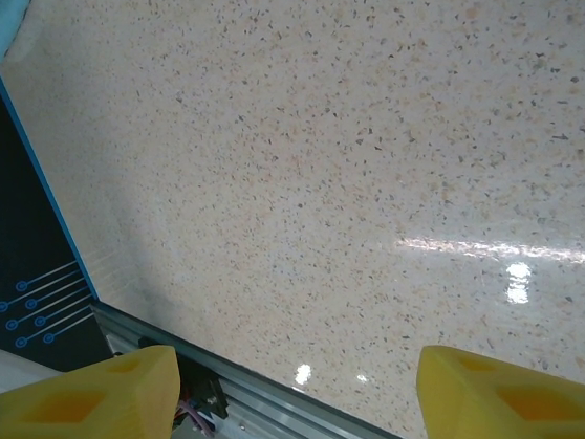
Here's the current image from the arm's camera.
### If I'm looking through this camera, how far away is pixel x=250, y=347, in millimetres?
415 millimetres

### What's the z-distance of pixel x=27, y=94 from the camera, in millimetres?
563 millimetres

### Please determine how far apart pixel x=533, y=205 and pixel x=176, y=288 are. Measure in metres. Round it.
0.40 metres

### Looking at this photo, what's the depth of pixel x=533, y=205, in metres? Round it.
0.18 metres

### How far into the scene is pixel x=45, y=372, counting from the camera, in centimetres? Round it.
45 centimetres

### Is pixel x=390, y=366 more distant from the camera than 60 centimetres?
no

